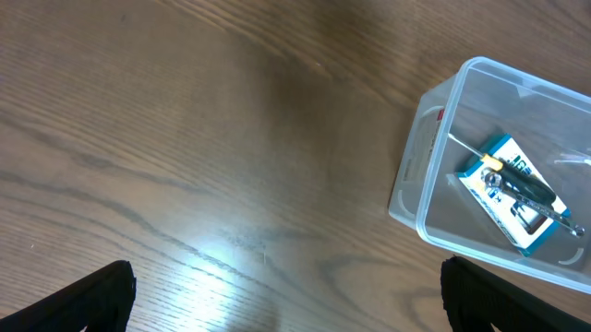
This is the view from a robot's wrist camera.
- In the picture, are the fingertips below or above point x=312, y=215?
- below
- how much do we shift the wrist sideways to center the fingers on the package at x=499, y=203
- right by 24.1 cm
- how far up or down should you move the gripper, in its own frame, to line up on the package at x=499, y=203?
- down by 12.4 cm
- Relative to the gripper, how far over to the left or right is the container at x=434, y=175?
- right by 12.8 cm
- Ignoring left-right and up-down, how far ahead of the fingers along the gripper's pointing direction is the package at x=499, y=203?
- about 23.1 cm
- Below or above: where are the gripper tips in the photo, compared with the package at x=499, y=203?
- below
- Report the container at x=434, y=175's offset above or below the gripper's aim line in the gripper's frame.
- down by 5.9 cm
